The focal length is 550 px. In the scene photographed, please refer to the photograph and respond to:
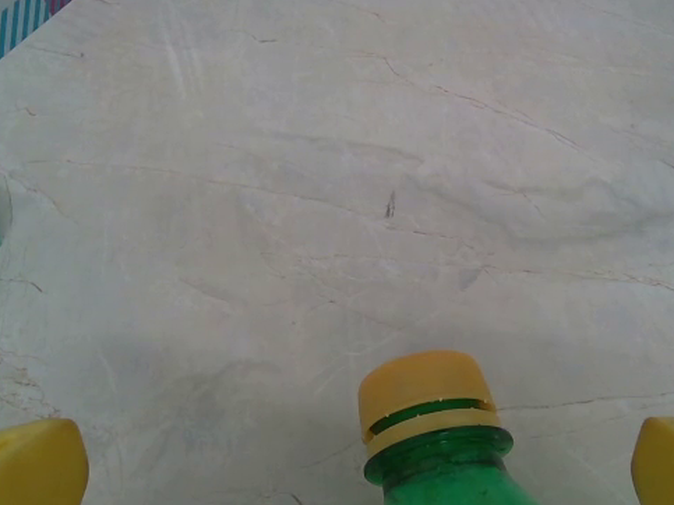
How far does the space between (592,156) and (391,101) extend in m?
0.09

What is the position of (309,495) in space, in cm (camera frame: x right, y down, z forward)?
(-0.7, 6.3, 14.3)

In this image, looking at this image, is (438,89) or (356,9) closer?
(438,89)

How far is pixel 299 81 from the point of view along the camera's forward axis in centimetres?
26.1

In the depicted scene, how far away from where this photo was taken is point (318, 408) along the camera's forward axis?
15.8 centimetres

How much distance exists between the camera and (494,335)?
0.17 meters

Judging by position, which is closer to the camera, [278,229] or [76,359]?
[76,359]

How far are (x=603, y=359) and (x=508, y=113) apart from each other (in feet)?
0.40

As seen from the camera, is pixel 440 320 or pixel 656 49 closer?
pixel 440 320

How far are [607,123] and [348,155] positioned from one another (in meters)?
0.11

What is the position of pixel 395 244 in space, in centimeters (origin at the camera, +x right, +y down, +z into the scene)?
(2.1, -0.3, 19.5)

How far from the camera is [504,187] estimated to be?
8.26 inches

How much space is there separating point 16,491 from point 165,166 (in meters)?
0.17

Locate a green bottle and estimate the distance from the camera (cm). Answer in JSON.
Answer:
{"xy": [452, 500], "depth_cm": 9.7}

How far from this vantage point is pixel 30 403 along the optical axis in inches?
6.46

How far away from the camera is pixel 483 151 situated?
224 millimetres

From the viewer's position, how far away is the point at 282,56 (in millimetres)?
277

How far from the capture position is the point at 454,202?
20.6 cm
